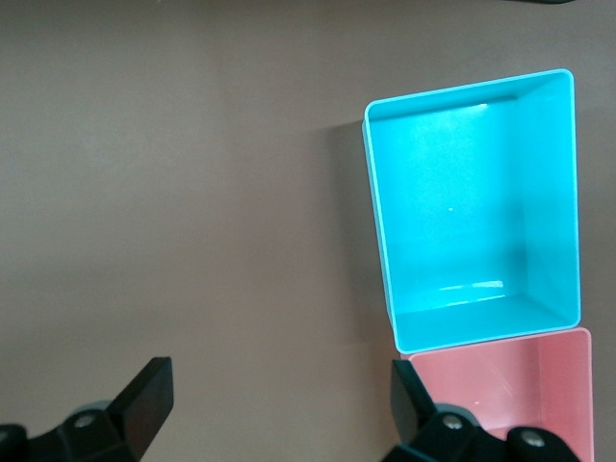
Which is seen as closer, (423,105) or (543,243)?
(423,105)

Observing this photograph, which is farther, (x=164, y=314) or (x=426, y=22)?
(x=164, y=314)

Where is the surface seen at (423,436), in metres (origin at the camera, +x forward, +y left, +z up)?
(0.100, -0.031, -0.055)

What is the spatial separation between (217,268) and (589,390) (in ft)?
1.804

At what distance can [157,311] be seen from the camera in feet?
1.895

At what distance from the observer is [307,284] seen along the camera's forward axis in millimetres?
570

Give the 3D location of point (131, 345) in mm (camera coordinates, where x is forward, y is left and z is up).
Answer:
(588, 284, -179)

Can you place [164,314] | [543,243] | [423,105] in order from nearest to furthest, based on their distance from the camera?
[423,105], [543,243], [164,314]

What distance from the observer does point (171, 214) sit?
551 mm

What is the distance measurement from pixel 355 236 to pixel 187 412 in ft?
1.314

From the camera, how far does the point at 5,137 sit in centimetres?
53.1

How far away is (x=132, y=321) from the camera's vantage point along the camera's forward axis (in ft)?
1.905

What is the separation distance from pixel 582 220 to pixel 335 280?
1.247 feet

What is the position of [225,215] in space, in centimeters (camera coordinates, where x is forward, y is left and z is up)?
(55.1, 12.5, 2.6)

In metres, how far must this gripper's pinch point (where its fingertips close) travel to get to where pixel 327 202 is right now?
0.399

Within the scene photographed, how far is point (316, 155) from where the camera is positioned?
53.6cm

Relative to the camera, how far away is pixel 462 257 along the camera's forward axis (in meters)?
0.561

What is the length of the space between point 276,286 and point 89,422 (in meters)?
0.466

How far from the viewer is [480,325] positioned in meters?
0.509

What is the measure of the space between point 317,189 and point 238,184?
0.377 ft

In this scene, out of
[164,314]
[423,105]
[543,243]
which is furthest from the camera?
[164,314]

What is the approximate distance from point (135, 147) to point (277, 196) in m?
0.216

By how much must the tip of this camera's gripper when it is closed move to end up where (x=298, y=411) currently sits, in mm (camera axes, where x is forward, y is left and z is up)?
(445, 8, -234)

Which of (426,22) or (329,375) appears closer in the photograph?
(426,22)

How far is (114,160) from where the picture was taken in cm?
53.7

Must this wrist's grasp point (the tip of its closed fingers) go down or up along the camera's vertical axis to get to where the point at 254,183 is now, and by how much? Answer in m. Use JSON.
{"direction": "up", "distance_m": 0.131}

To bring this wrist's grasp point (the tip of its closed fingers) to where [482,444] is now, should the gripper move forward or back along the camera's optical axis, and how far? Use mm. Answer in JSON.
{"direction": "back", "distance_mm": 63}
